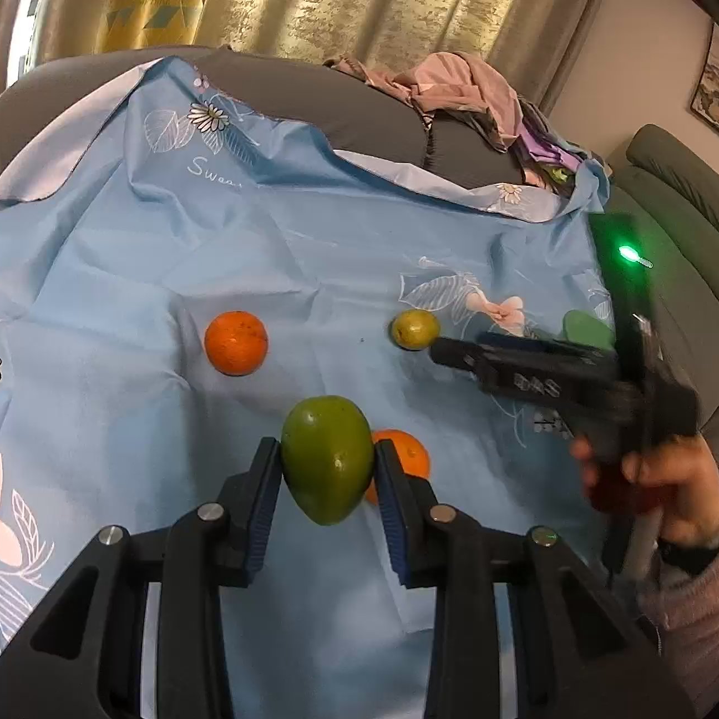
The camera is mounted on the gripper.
The Euclidean distance from the blue cloth at x=120, y=310 to the green fruit at x=327, y=459 measures 0.178 m.
The real-world width of the green fruit is close to 0.031 m.
Relative to the camera, the green fruit sits at a depth of 0.105 m.
The blue cloth appears at a camera distance of 0.193 m.
